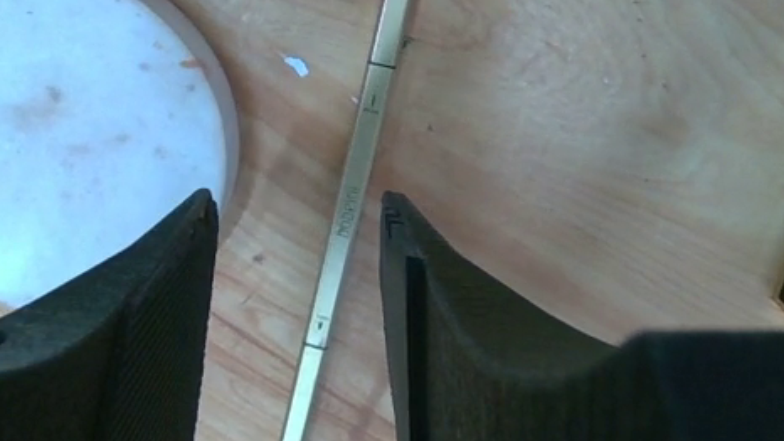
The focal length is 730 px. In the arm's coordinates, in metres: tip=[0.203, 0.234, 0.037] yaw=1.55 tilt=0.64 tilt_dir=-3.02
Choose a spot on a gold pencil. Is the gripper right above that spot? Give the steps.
Gold pencil: at (362, 159)
Where the gripper would land: (317, 172)
Error right in the picture ~ 0.011 m
Error up in the picture ~ 0.005 m
Picture right, in the arm's axes = (cos(yaw), sin(yaw)) = (cos(1.55), sin(1.55)) = (0.021, 1.000)
Picture up, in the arm's axes = (-sin(yaw), cos(yaw)) = (-1.000, 0.021)
Move = error right * picture right + error up * picture up = 0.011 * (0.021, 1.000) + 0.005 * (-1.000, 0.021) = (-0.005, 0.011) m
Target = tip + move = (0.203, 0.234) + (-0.005, 0.011) = (0.198, 0.245) m
Distance to move = sqrt((-0.005)**2 + 0.011**2) = 0.012 m
Lined up (within 0.02 m)? 0.012 < 0.02, so yes
